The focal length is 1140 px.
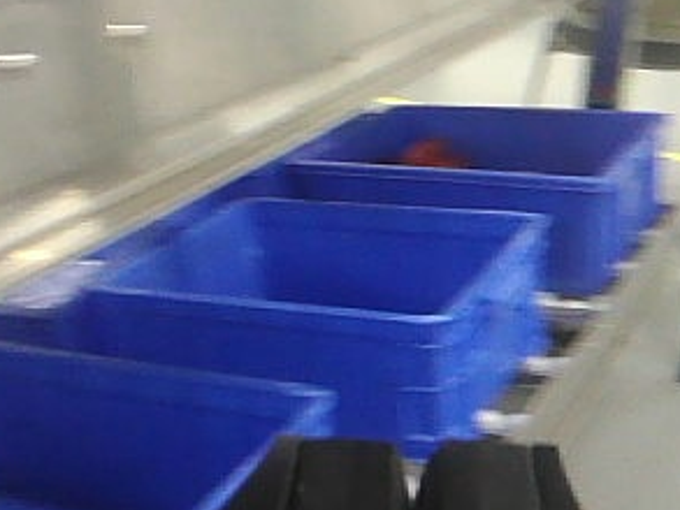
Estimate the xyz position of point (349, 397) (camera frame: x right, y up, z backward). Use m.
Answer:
(0.009, -0.126, -1.013)

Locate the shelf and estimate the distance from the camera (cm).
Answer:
(138, 70), 45.5 cm

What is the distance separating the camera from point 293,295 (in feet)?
4.408

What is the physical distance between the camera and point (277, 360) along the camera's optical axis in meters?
1.043

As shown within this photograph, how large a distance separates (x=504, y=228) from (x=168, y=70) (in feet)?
2.332

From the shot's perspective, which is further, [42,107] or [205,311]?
[205,311]

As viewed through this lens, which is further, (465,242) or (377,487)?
(465,242)

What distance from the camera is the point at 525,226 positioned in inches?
44.23

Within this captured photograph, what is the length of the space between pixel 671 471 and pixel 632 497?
116mm

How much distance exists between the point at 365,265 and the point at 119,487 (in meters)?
0.390

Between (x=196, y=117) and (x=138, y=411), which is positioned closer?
(x=196, y=117)

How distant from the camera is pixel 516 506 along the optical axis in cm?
10.6

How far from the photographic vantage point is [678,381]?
227.2 cm

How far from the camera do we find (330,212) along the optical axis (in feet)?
4.191

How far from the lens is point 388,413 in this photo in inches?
39.83

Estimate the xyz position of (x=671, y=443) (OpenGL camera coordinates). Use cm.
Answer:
(61.2, -34.8, -208.5)

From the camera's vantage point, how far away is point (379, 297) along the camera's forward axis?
126.9 cm

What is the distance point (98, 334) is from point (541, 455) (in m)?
1.052
